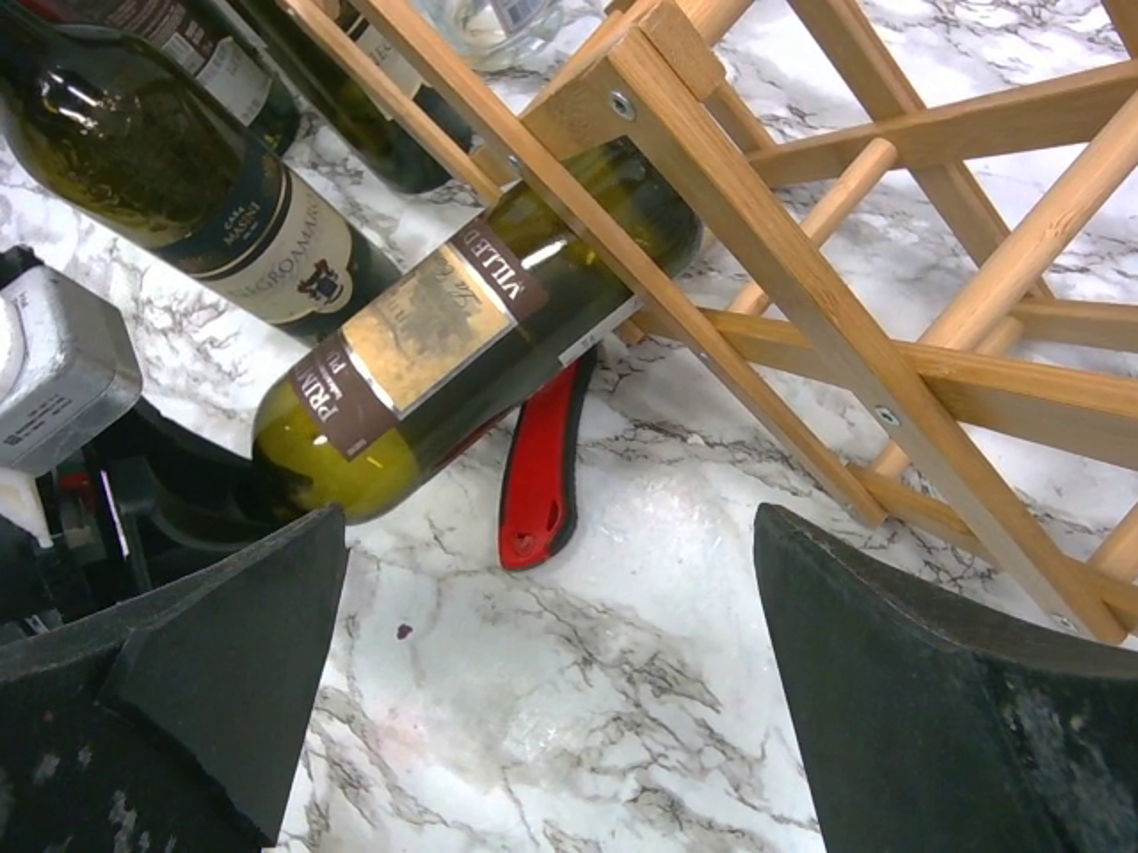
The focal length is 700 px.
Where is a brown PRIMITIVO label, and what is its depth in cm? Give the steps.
Pixel: (468, 294)
Edge pixels: (313, 420), (515, 257)
Size in the image = √((515 − 313)² + (420 − 257)²) = 260 px
Real size ≈ 10.1 cm
Depth = focal length × real size ÷ size in the image = 700 × 10.1 ÷ 260 = 27.2 cm
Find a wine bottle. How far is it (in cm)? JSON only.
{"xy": [384, 146], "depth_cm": 42.2}
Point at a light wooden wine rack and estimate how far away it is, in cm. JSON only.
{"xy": [646, 80], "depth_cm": 13.8}
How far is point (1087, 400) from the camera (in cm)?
13.6
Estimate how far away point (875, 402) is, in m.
0.18
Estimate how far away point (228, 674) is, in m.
0.10
